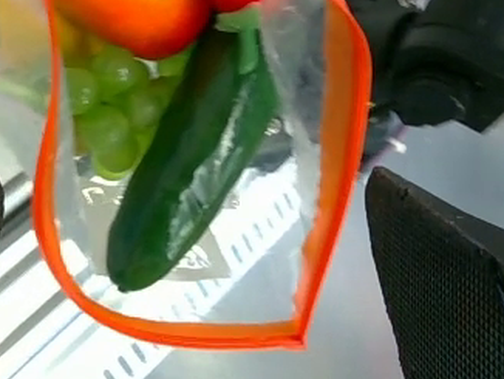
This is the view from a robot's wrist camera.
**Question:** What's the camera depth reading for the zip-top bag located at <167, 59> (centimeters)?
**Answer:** 24.4 centimetres

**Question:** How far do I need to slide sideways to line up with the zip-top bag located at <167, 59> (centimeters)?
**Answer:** Left 0.6 centimetres

